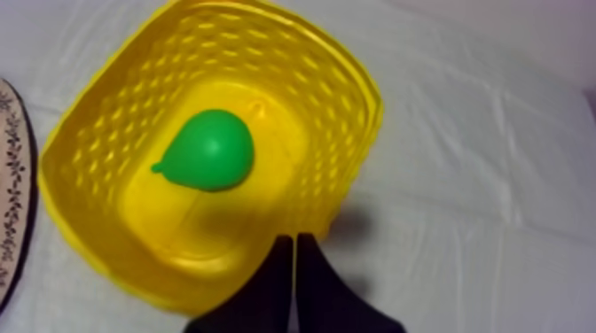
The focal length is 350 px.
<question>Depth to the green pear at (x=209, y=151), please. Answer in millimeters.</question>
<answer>approximately 256 mm</answer>
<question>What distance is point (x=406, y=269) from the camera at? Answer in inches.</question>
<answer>approximately 11.7 in</answer>
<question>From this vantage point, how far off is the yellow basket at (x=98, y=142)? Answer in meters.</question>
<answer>approximately 0.215 m</answer>
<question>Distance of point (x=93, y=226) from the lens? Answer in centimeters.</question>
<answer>approximately 19.9 cm</answer>
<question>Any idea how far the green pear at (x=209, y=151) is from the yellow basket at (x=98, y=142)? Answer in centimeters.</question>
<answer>approximately 8.7 cm</answer>
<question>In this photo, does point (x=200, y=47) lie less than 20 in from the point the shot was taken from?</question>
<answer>yes</answer>
